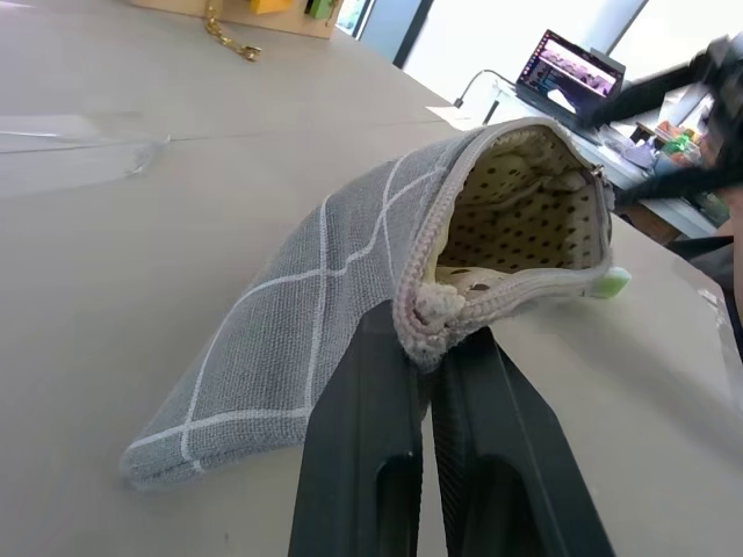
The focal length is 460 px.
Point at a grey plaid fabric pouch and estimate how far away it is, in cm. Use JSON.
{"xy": [483, 223], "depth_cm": 14.8}
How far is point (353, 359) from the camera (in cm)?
6.8
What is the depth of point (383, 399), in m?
0.06
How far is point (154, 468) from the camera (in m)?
0.12
